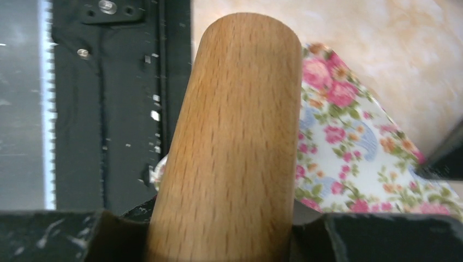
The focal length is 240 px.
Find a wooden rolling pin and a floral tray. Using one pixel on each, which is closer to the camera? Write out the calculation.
Wooden rolling pin: pixel (222, 218), depth ≈ 6.5 cm
Floral tray: pixel (359, 156), depth ≈ 23.1 cm
Depths: 6.5 < 23.1
Closer to the camera: wooden rolling pin
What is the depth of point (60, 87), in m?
0.251
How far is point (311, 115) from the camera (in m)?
0.235
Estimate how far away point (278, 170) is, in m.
0.077
